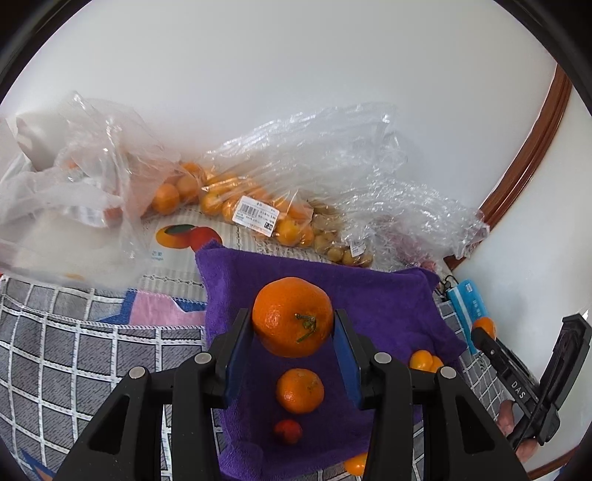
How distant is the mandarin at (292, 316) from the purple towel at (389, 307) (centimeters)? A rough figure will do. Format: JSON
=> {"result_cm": 26}
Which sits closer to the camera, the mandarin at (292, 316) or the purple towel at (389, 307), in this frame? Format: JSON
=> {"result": "mandarin"}
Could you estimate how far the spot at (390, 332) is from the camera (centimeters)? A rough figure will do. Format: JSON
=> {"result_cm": 28}
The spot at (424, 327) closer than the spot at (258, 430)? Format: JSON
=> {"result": false}
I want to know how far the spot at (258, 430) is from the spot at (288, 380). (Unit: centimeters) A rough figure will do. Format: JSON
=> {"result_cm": 5}
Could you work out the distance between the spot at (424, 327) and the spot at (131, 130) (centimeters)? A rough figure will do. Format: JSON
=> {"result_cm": 45}
